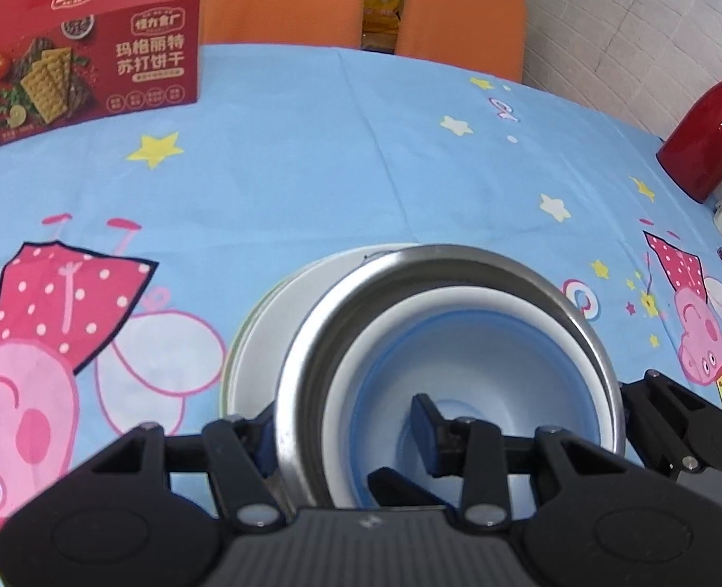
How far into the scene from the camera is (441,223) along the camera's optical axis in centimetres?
28.5

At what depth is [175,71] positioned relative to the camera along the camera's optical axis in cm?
27.9

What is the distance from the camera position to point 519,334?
5.86 inches

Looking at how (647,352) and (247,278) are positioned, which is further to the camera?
(647,352)

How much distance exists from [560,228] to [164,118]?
1.247 feet

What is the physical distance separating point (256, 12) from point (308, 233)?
756 mm

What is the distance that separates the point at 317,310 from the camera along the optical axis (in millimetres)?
130

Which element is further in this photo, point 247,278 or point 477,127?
point 477,127

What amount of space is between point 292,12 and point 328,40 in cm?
10.9

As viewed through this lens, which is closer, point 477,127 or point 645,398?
point 645,398

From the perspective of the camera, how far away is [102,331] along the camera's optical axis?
0.596 feet

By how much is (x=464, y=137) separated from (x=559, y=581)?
0.399m

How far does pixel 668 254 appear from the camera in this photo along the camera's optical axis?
0.361m

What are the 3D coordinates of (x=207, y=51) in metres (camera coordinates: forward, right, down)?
(0.384, -0.191, -0.300)

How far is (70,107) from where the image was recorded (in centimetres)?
25.5

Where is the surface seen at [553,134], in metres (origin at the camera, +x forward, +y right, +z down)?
(0.445, 0.256, -0.218)

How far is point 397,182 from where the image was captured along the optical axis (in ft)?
0.989
